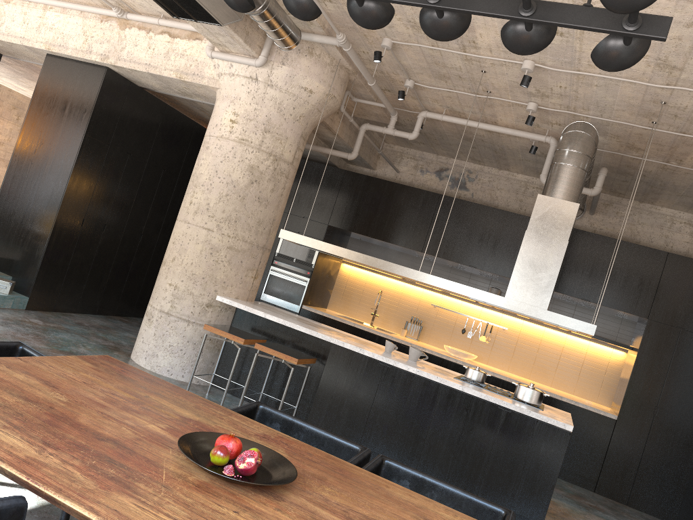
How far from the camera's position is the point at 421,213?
8.32 meters

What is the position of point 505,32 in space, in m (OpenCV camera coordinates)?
(0.56, -0.80, 2.12)

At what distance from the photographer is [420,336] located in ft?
29.9

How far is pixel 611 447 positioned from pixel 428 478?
5.24 m

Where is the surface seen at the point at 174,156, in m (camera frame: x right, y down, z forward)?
(-2.47, -1.49, 8.63)

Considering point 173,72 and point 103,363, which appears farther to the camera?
point 173,72

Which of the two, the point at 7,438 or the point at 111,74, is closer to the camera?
the point at 7,438

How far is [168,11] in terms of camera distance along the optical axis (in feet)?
15.2

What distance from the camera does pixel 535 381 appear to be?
27.8 feet

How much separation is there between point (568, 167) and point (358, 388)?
275 cm

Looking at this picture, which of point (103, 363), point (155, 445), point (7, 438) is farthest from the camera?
point (103, 363)

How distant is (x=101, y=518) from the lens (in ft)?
4.93

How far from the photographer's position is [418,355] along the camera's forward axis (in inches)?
228

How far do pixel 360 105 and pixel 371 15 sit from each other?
5422 mm

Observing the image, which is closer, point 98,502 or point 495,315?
point 98,502

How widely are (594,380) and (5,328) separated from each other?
7.23 meters

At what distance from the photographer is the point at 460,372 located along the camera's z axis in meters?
7.85

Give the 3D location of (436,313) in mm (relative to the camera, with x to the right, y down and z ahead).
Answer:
(1357, 804, 9083)

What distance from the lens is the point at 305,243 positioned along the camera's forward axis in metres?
6.04

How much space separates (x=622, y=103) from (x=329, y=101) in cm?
289

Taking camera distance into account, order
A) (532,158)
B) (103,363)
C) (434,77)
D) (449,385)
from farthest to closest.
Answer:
(532,158)
(434,77)
(449,385)
(103,363)

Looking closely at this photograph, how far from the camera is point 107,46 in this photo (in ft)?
22.8

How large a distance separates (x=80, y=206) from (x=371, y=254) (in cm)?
430
